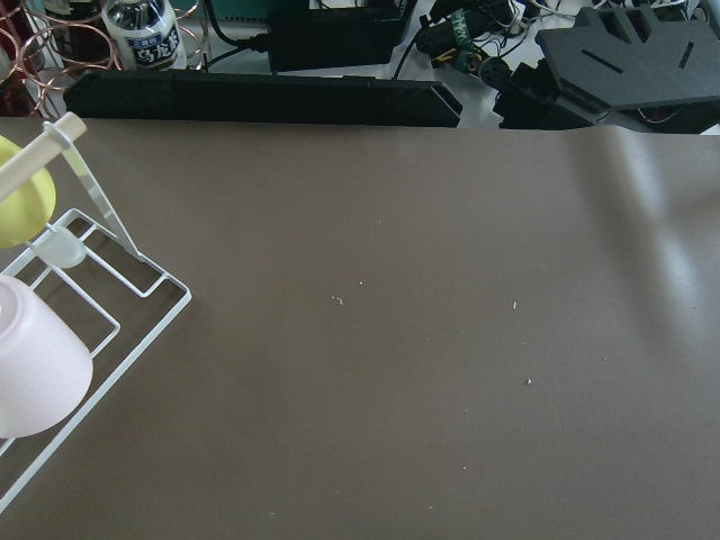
Depth estimate for the spot at <168, 96>, please. Report lengths in centimeters.
49.1 cm

what's the real distance the spot at <263, 55> to the spot at <33, 45>
Report lengths in centimeters.
25.5 cm

Check which of the spot at <33, 45> and the spot at <263, 55> is farther from the camera.
The spot at <263, 55>

